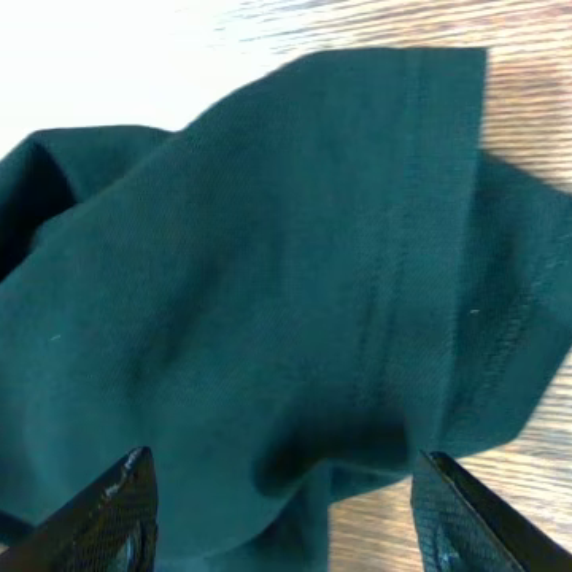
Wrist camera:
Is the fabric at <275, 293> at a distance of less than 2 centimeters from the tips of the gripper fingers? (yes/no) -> No
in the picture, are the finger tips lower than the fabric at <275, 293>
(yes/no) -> Yes
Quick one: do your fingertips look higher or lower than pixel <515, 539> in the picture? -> Higher
